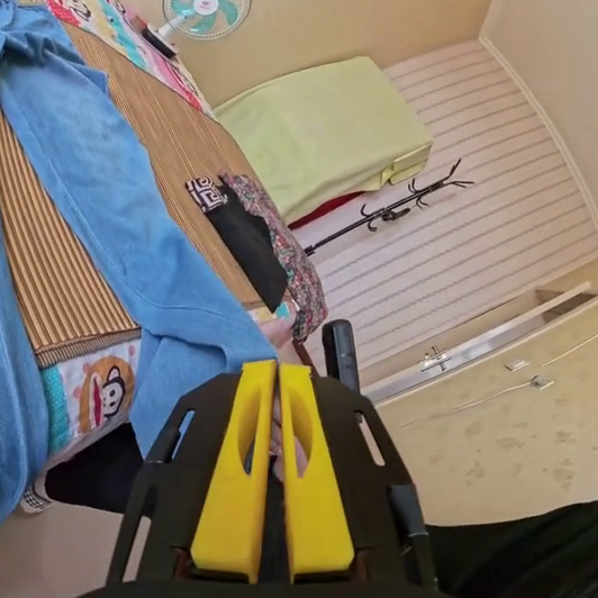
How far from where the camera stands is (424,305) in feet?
9.451

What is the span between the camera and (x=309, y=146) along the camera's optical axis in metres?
2.403

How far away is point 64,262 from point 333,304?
9.047ft

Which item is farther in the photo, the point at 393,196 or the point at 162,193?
the point at 393,196

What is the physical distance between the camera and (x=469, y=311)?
2806 mm

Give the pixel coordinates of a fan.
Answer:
[206,2]

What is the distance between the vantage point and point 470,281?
2.785m

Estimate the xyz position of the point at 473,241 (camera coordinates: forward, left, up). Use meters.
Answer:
(2.754, -1.616, 0.600)

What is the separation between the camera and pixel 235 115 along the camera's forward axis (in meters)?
2.400

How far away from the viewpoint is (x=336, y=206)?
2853 mm

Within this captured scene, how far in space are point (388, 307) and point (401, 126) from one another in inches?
62.81

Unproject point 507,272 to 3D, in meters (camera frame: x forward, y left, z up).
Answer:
(2.723, -1.985, 0.342)

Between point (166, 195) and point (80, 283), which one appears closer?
point (80, 283)

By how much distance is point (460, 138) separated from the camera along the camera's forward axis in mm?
2709

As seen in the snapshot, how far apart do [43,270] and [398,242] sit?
288.8cm

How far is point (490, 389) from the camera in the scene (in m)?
1.440

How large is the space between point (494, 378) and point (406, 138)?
1938 millimetres

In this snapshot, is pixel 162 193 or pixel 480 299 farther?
pixel 480 299
